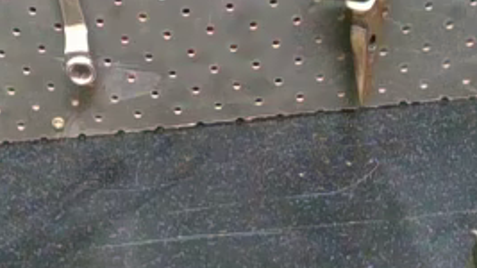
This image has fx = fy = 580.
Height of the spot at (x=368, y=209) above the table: 0 cm
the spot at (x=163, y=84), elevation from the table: 3 cm
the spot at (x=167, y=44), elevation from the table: 6 cm
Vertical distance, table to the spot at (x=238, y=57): 5 cm
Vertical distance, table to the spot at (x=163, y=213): 0 cm
